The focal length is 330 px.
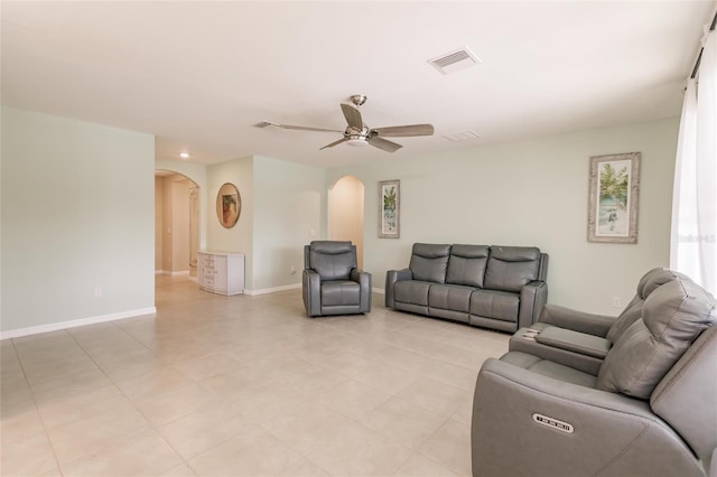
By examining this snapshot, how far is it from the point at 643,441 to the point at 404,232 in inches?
197

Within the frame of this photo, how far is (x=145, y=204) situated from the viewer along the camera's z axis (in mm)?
4707

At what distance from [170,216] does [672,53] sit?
9057 millimetres

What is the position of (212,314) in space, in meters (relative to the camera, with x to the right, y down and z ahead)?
(-2.12, 1.09, 4.77)

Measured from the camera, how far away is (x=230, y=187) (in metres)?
6.62

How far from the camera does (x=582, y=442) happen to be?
127 cm

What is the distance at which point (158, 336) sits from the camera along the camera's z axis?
377cm

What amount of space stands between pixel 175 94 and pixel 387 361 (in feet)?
10.7

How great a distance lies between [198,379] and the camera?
2721mm

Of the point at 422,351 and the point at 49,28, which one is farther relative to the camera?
the point at 422,351

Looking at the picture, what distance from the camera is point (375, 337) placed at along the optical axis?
3.81 meters

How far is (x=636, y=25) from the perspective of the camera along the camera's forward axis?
2064 millimetres

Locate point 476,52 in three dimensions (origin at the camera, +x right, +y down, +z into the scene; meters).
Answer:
(0.85, -1.35, 2.38)

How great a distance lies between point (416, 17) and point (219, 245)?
20.4 feet

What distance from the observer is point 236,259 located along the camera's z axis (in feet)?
20.1

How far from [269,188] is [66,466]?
16.7 feet

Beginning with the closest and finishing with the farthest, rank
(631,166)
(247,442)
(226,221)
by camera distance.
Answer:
(247,442), (631,166), (226,221)

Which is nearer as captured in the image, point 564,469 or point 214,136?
point 564,469

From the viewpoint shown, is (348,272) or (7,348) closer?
(7,348)

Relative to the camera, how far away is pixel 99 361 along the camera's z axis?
308 cm

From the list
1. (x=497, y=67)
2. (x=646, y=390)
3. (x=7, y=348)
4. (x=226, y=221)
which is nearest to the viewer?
(x=646, y=390)

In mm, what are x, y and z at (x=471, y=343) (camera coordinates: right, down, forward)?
(1260, 1173, 3686)

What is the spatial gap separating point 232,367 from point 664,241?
4908 mm
